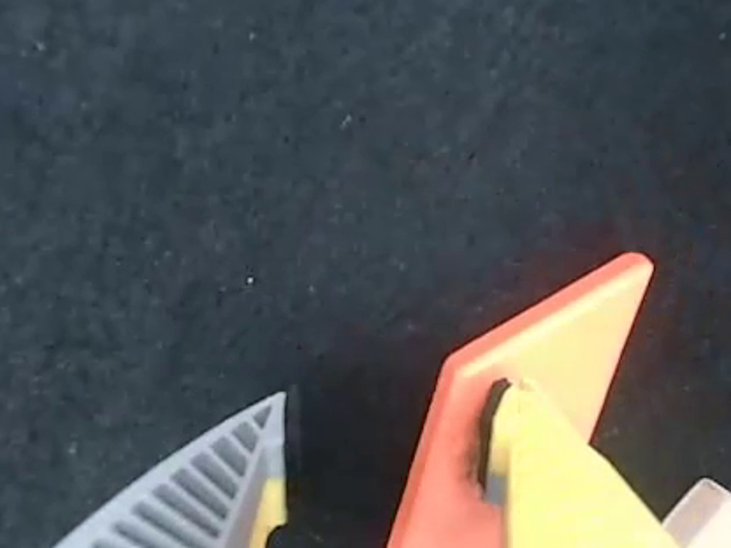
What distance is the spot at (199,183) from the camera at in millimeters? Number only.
110
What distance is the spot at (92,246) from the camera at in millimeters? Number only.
110
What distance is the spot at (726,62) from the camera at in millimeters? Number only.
119
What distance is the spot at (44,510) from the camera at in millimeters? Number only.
117
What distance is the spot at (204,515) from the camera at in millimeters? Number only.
98
